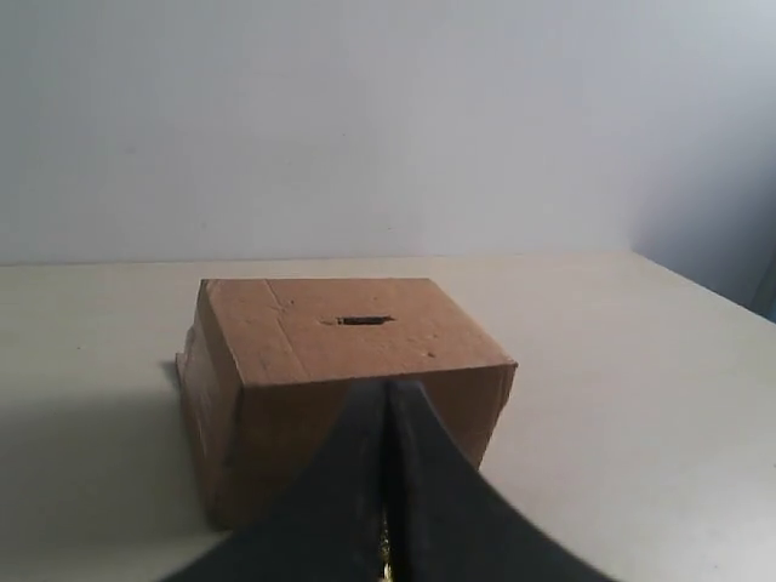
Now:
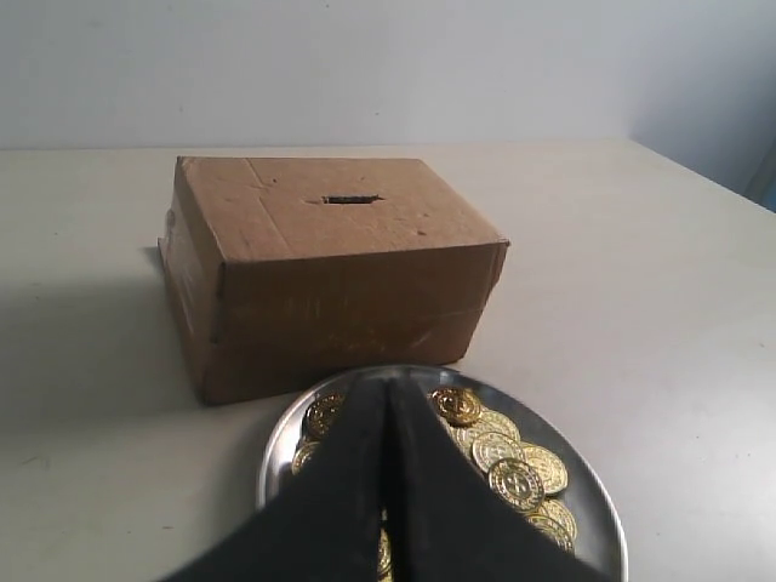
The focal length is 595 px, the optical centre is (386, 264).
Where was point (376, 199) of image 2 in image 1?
[388, 320]
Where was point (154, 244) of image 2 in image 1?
[171, 358]
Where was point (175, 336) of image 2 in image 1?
[187, 454]
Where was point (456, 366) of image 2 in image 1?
hidden
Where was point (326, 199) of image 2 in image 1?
[340, 320]
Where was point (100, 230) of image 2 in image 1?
[120, 345]
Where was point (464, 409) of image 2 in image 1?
hidden
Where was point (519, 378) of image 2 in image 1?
[531, 502]
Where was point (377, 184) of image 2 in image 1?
[389, 305]
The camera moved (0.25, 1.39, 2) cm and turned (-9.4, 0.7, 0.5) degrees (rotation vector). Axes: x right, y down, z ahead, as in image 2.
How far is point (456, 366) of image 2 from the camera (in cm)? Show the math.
Same point in image 1: hidden, so can't triangulate
Depth by eye ~ 44.1 cm
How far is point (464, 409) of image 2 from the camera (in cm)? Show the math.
Same point in image 1: hidden, so can't triangulate
Depth by eye ~ 39.4 cm
